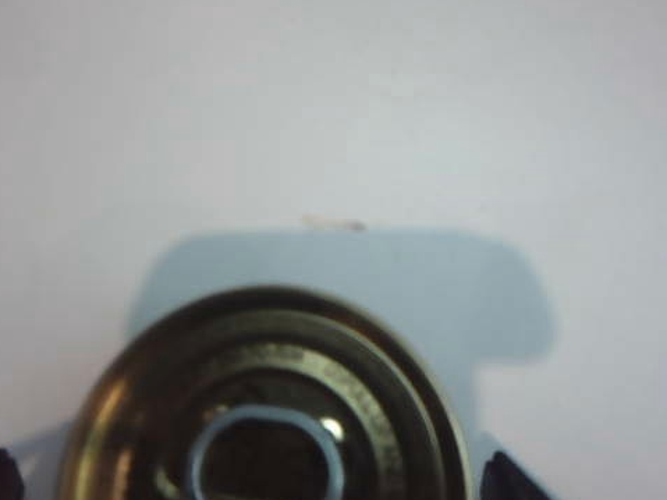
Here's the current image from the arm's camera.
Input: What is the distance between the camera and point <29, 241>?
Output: 14.0 cm
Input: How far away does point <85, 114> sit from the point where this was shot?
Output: 14.9 cm
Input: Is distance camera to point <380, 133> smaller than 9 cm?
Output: nope
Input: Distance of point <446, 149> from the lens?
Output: 13.7 cm
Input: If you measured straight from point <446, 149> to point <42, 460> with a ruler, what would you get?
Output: 10.3 cm
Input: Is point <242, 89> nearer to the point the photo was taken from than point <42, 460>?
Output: nope
